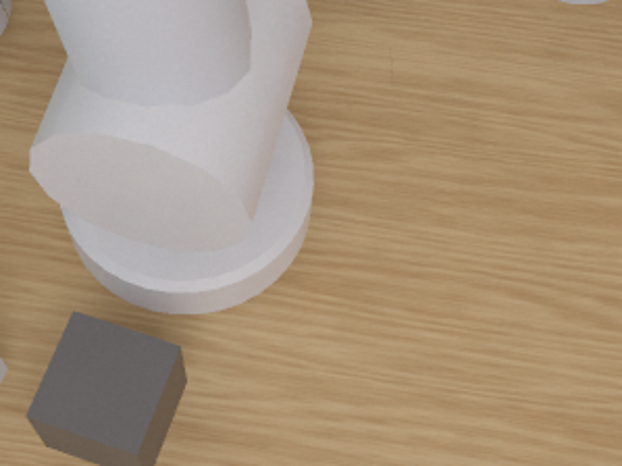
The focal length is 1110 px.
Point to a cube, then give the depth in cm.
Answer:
(109, 396), 45.1 cm

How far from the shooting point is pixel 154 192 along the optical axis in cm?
42.5

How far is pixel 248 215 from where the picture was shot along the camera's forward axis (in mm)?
424

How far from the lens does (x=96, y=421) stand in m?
0.446

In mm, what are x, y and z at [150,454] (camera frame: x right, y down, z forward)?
(-68, 94, 470)

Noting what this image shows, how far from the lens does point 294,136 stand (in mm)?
522

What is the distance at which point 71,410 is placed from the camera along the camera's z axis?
44.7 cm

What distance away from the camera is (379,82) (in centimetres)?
57.9

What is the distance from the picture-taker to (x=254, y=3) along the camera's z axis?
16.90 inches

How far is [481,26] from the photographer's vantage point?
0.596m
